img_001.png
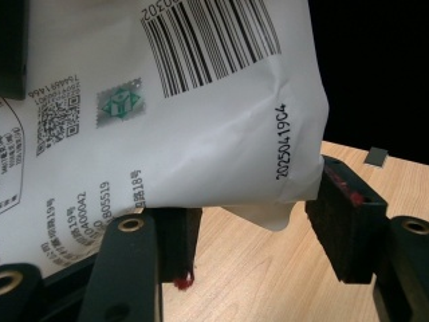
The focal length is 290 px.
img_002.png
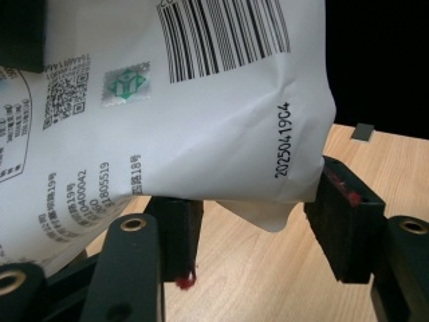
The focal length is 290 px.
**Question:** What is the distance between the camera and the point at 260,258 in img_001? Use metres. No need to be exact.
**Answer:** 0.23 meters

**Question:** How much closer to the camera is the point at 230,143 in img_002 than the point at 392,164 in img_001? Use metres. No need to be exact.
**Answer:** 0.27 meters

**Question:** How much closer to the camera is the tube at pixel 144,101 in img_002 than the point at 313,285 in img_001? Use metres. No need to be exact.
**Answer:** 0.14 meters

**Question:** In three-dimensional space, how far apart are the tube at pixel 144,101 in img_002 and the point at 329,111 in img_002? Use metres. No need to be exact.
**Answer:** 0.04 meters

